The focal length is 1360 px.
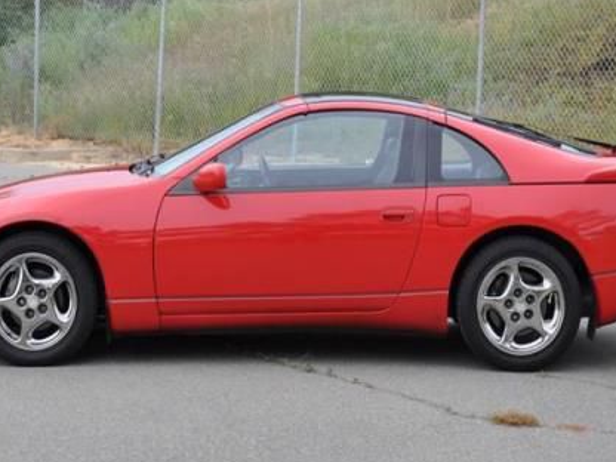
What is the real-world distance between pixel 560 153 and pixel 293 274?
5.17ft

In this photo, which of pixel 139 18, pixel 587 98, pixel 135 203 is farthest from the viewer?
pixel 139 18

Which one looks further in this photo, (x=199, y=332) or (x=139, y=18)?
(x=139, y=18)

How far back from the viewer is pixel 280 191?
23.6 ft

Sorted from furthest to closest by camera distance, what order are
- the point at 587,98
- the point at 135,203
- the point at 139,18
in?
the point at 139,18
the point at 587,98
the point at 135,203

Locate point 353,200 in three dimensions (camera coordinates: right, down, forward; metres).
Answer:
(0.24, -0.16, 7.19)

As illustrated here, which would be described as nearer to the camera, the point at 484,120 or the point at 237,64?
the point at 484,120

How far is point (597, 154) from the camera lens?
7486 mm

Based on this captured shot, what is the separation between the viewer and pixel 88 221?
7.13 m

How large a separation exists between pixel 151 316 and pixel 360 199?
4.14ft

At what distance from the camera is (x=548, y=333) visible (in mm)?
7133

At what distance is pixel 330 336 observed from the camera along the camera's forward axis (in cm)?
810

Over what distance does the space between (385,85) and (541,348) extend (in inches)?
431

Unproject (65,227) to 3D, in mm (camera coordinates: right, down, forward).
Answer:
(-1267, -19, 7129)

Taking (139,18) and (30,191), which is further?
(139,18)

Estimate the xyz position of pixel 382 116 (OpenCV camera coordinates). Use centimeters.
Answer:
(41, -62, 740)

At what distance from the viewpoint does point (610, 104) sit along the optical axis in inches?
673

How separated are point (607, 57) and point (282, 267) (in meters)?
11.9

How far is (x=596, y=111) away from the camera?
1702cm

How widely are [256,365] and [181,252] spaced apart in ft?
2.48

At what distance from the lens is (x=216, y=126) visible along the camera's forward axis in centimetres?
1845

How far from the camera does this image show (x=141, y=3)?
890 inches

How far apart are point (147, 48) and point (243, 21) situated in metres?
1.55
